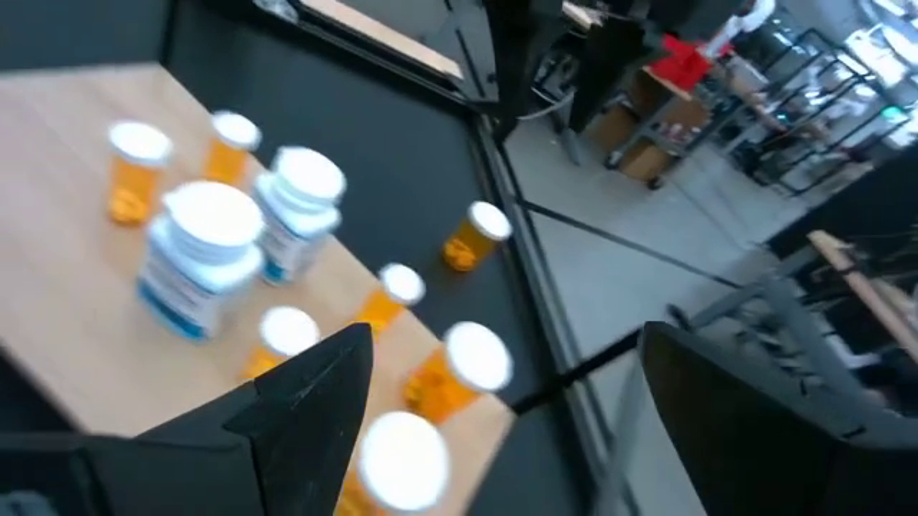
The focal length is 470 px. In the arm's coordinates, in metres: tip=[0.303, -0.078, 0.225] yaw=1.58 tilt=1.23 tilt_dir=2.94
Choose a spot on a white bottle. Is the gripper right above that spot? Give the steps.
White bottle: at (202, 264)
Going straight down, the gripper lands: below the picture
Gap right in the picture: about -0.082 m
Gap up in the picture: about 0.093 m
Picture right, in the arm's axes = (cos(yaw), sin(yaw)) = (cos(1.58), sin(1.58)) = (-0.009, 1.000)
Picture up, in the arm's axes = (-sin(yaw), cos(yaw)) = (-1.000, -0.009)
Move = gap right * picture right + gap up * picture up = -0.082 * (-0.009, 1.000) + 0.093 * (-1.000, -0.009) = (-0.092, -0.083) m
Goal = tip + move = (0.303, -0.078) + (-0.092, -0.083) = (0.211, -0.161) m
Length of the move = sqrt((-0.092)^2 + (-0.083)^2) = 0.124 m
Lined up (within 0.02 m)? 0.124 >= 0.02, so no
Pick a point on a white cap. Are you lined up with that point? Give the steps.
White cap: at (479, 360)
Going straight down, the gripper lands: below the picture
Gap right in the picture: about 0.077 m
Gap up in the picture: about 0.096 m
Picture right, in the arm's axes = (cos(yaw), sin(yaw)) = (cos(1.58), sin(1.58)) = (-0.009, 1.000)
Picture up, in the arm's axes = (-sin(yaw), cos(yaw)) = (-1.000, -0.009)
Move = gap right * picture right + gap up * picture up = 0.077 * (-0.009, 1.000) + 0.096 * (-1.000, -0.009) = (-0.097, 0.076) m
Goal = tip + move = (0.303, -0.078) + (-0.097, 0.076) = (0.206, -0.002) m
Length of the move = sqrt((-0.097)^2 + 0.076^2) = 0.123 m
Lined up (within 0.02 m)? 0.123 >= 0.02, so no
